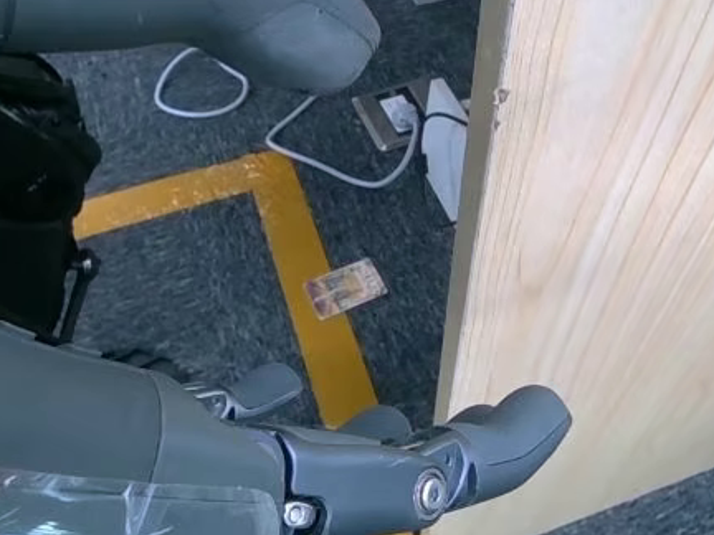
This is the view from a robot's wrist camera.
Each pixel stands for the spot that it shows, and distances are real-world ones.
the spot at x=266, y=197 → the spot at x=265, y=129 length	0.115 meters
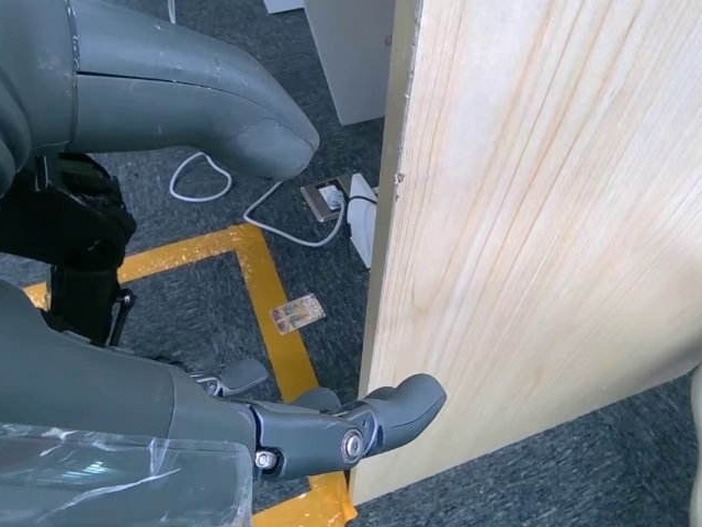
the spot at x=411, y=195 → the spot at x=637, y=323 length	0.372 meters
